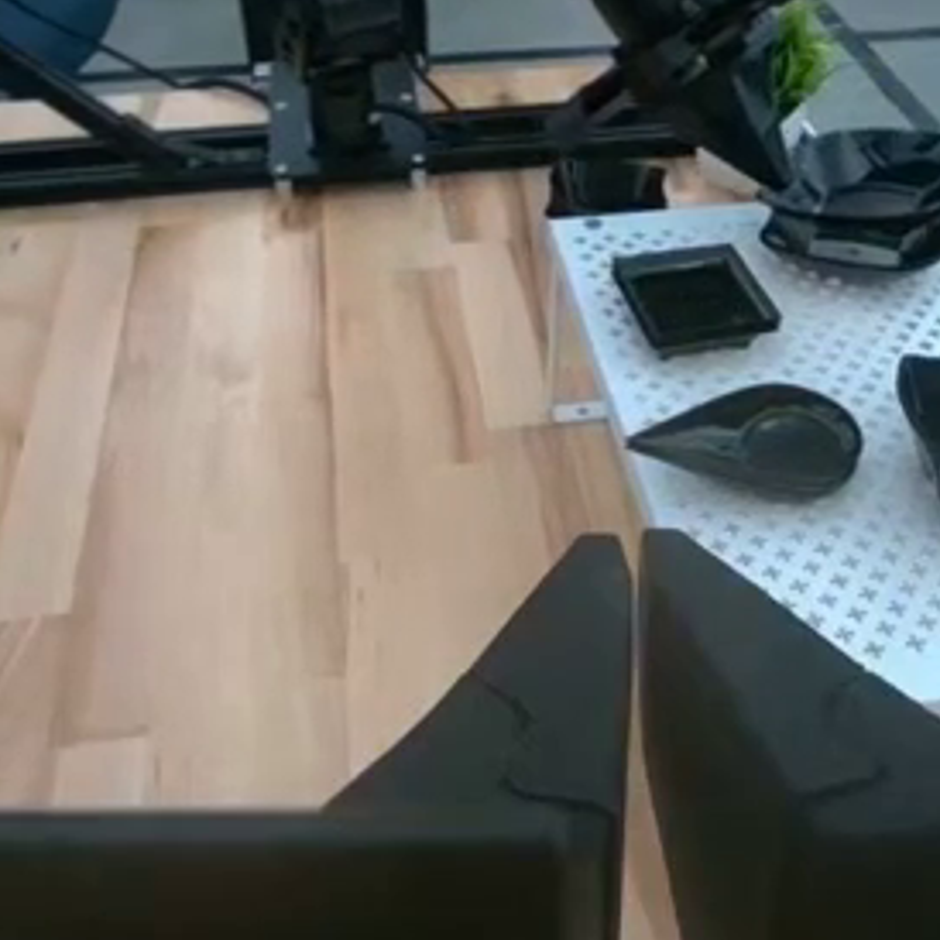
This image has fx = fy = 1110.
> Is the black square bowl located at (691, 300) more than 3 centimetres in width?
Yes
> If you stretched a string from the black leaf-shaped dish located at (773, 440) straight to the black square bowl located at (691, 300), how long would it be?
About 11 centimetres
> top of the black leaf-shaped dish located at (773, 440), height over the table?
About 16 centimetres
